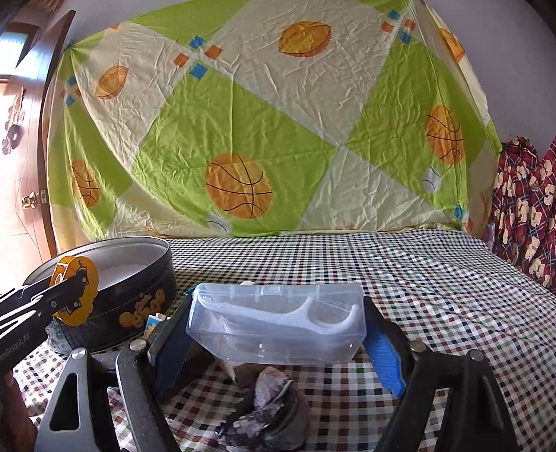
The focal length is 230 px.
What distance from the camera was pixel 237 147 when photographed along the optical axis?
1.638 ft

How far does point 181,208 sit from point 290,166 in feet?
0.972

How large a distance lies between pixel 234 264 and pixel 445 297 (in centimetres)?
35.5

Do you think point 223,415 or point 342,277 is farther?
point 342,277

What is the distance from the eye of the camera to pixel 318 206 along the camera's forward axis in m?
0.531

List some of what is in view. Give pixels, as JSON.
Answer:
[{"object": "slippery clear box", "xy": [276, 326]}]

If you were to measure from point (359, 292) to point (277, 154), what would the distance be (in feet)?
1.490

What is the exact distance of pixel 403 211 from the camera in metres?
0.511

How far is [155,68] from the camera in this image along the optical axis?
44.7 cm

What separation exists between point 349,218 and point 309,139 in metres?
0.208

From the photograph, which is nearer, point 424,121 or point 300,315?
point 300,315

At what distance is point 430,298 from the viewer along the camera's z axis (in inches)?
9.56

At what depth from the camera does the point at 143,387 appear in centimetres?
4.5

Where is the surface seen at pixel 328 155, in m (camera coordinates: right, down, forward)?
(0.115, -0.160, 0.497)

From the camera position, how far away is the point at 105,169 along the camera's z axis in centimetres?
52.8

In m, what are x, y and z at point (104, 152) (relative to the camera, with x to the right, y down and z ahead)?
(-0.522, -0.230, 0.517)

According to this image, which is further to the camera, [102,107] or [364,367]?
[102,107]

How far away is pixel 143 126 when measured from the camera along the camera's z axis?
48.7 cm
